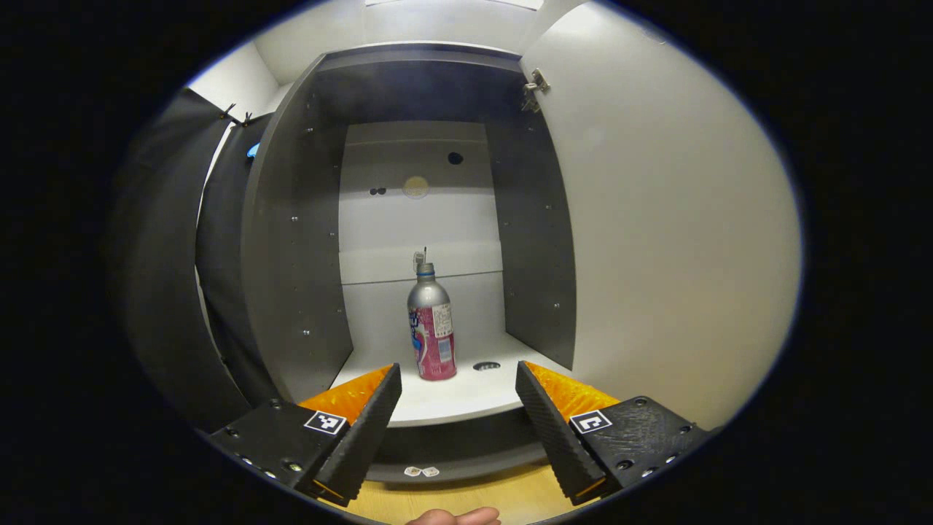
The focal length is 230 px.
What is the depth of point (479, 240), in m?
0.491
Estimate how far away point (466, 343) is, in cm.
44.8
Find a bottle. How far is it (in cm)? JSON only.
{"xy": [428, 300], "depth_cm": 30.8}
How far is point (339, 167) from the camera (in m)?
0.408
